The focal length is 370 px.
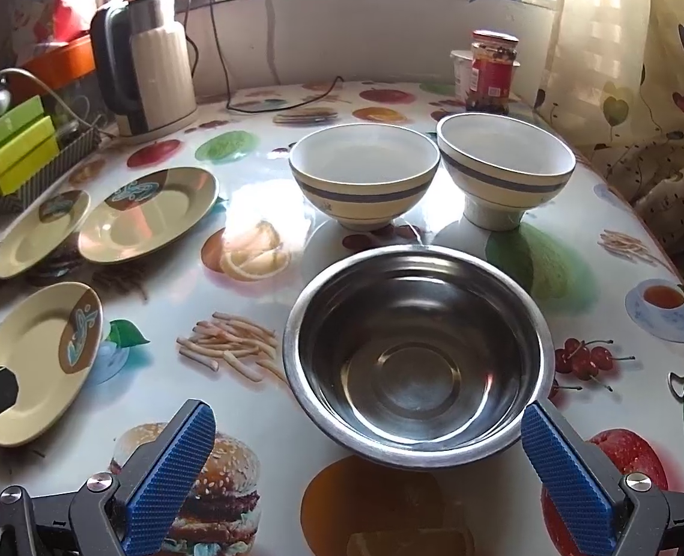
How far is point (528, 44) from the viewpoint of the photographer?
1.851 ft

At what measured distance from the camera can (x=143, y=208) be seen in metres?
0.328

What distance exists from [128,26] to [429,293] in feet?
1.806

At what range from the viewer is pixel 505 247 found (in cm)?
26.8

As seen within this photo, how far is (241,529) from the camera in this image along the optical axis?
136 millimetres

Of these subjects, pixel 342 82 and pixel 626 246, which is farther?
pixel 342 82

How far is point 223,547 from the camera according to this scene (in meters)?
0.129

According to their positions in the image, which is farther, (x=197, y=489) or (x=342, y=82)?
(x=342, y=82)

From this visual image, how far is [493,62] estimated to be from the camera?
41.0 cm

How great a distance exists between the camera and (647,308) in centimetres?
21.1

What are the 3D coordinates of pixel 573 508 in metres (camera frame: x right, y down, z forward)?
(0.056, 0.056, 0.064)

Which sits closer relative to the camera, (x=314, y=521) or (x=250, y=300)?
(x=314, y=521)

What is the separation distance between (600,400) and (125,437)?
0.901 feet

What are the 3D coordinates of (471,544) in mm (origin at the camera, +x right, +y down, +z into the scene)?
(56, 117, 124)

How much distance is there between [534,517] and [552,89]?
67.1cm

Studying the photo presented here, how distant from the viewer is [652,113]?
0.412 meters

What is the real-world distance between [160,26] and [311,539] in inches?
24.74
